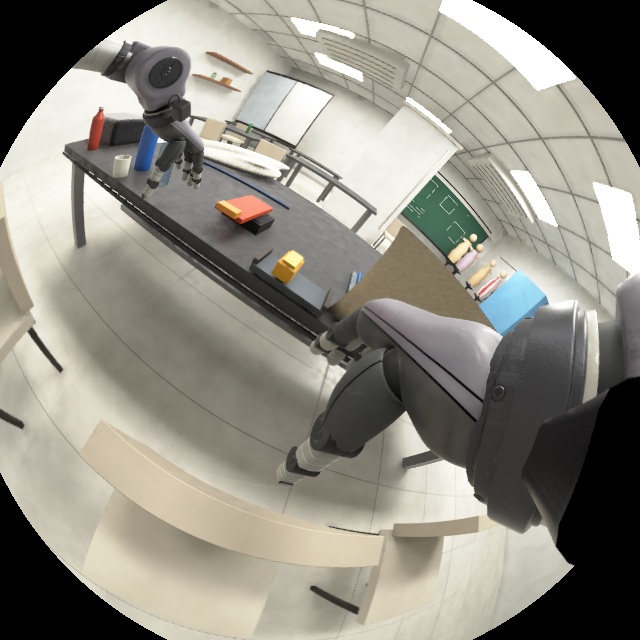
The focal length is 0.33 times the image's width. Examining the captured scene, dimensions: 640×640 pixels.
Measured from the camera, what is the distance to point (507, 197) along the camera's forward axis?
2.81 meters

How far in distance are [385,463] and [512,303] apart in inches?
175.07

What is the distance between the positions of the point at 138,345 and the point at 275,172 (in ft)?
3.97

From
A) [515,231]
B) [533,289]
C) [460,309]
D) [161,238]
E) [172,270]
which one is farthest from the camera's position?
[515,231]

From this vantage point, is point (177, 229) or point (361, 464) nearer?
point (177, 229)

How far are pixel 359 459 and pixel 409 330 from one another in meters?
1.41

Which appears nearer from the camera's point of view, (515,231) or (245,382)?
(245,382)

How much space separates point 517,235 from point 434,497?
730.8cm

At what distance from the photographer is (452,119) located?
219.9cm

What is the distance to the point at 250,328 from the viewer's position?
1325 mm

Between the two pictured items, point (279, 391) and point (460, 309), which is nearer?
point (460, 309)

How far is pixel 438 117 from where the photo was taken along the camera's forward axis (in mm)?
2496

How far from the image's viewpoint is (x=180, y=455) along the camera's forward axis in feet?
2.17

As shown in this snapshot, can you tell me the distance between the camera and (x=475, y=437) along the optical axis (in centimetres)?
3.6

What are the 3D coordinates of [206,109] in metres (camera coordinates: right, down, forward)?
(-2.825, -5.238, 2.881)

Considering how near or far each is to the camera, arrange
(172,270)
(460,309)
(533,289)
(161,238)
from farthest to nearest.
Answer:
(533,289)
(172,270)
(161,238)
(460,309)

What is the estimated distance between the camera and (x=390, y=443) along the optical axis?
135.5cm

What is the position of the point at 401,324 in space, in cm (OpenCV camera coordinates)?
(3.2, 0.2, 8.0)

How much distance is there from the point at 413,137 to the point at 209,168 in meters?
3.94

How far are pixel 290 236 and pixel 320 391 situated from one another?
38.54 inches

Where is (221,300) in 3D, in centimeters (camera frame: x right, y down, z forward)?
(-65.7, -13.0, 131.7)

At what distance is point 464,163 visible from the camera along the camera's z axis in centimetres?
365.7

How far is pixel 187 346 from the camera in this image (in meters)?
1.00
